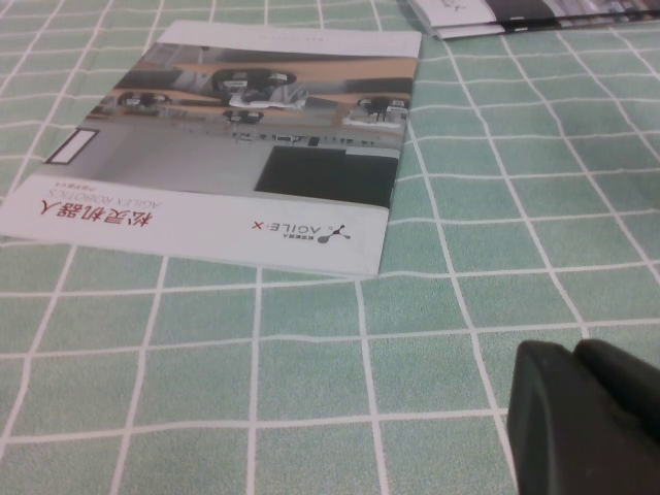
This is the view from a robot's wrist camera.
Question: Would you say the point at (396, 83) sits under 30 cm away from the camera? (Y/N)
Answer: N

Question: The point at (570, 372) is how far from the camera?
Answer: 9.7 cm

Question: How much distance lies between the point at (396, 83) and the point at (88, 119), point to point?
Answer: 21.9 cm

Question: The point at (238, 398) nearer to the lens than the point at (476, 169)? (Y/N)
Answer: Y

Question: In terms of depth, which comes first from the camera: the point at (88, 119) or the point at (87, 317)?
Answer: the point at (87, 317)

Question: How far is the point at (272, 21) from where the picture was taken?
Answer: 55.2 cm

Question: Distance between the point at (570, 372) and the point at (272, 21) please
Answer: 51.4 cm

